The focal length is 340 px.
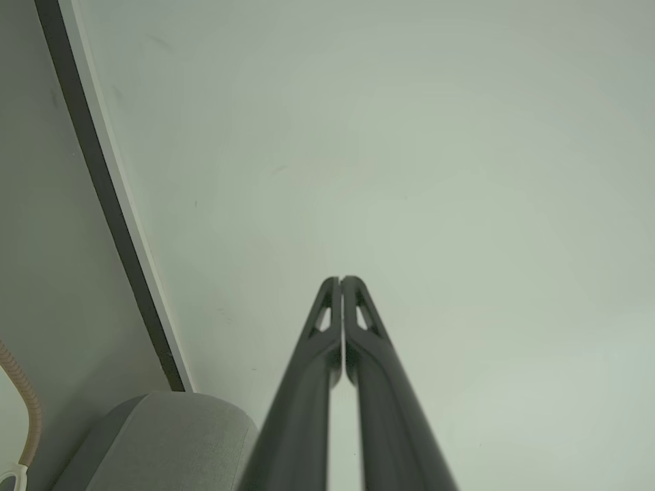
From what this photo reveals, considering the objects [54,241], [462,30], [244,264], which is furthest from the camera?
[244,264]

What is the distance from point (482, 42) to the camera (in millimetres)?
452

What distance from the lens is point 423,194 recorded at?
23.03 inches

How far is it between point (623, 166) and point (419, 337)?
0.50 metres

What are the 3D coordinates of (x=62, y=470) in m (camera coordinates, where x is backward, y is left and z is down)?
(-0.550, 0.446, 0.380)

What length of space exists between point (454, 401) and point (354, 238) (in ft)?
1.89

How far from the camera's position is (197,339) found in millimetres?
848

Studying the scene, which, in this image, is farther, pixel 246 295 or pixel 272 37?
pixel 246 295

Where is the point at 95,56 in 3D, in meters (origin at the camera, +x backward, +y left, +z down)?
(-0.491, 0.356, -0.289)

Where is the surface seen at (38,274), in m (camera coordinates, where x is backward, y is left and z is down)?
(-0.499, 0.440, 0.044)

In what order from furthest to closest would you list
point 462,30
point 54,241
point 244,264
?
1. point 244,264
2. point 54,241
3. point 462,30

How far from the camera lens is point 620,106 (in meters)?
0.47

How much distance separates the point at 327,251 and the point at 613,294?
0.58 meters

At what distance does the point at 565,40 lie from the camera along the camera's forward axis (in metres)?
0.44

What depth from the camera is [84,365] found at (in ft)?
1.98

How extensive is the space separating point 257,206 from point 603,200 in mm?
605

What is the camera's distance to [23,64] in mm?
443

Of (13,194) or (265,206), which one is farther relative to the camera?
(265,206)

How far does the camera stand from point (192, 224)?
65.6 centimetres

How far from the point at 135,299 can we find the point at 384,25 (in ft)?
2.35

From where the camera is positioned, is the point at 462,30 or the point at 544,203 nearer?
the point at 462,30

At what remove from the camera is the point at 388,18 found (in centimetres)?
44.5

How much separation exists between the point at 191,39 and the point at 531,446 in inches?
51.95
